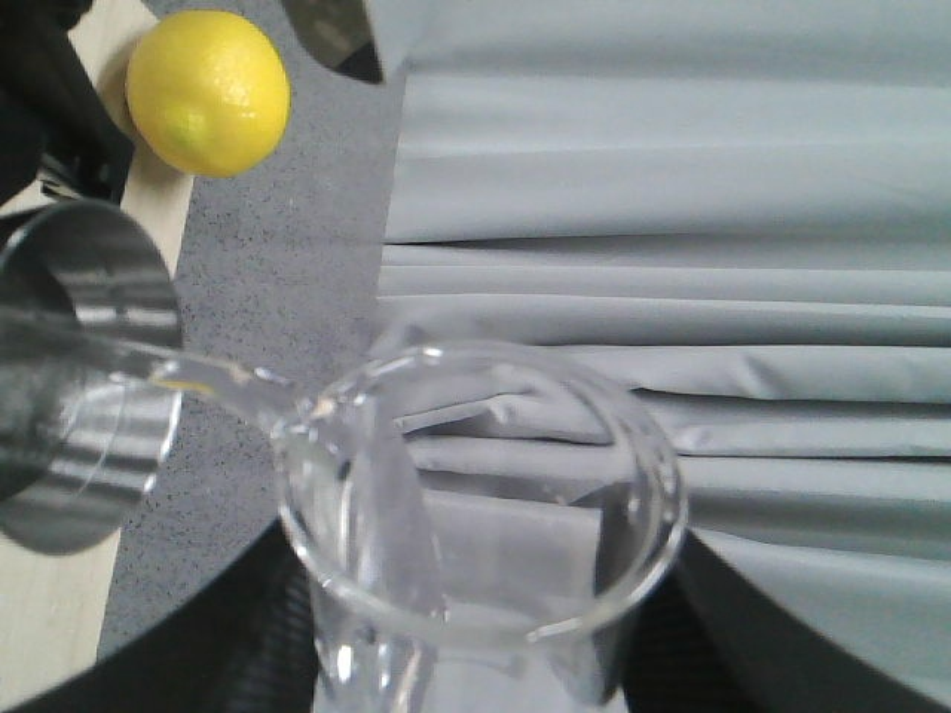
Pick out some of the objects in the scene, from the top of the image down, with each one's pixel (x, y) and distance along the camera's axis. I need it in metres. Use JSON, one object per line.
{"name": "yellow lemon", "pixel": [208, 92], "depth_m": 0.291}
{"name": "gray curtain", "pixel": [736, 214], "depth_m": 0.671}
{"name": "silver metal cup", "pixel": [80, 449], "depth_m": 0.112}

